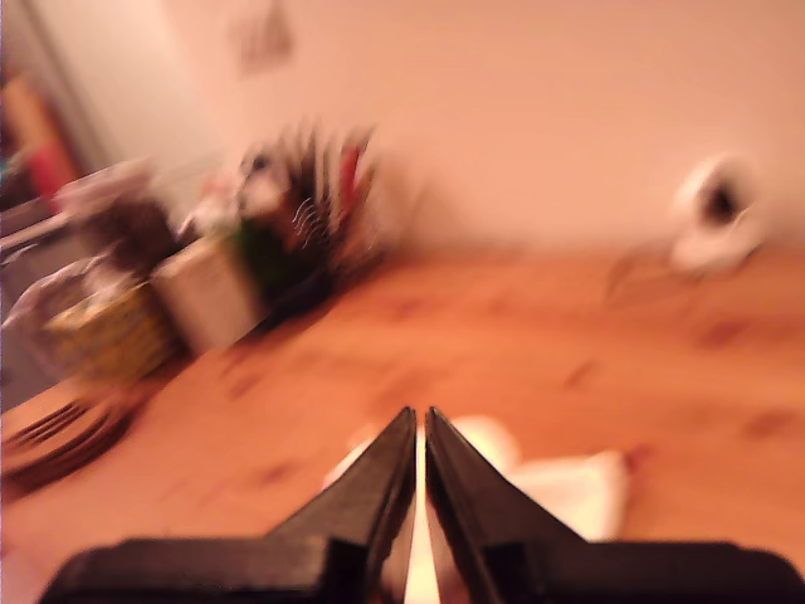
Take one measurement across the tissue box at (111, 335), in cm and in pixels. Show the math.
Actual size ~ 13.9 cm
Edges: (92, 300), (135, 379)
Size in the image = sqrt((135 - 92)**2 + (379 - 300)**2) = 90 px
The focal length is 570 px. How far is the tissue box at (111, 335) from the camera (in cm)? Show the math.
Depth = focal length * actual size / size in the image = 570 * 13.9 / 90 = 88.0 cm
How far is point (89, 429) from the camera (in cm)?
73.6
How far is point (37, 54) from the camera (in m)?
2.732
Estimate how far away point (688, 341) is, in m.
0.568
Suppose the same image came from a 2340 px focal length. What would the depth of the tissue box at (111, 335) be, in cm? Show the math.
Depth = focal length * actual size / size in the image = 2340 * 13.9 / 90 = 361.4 cm
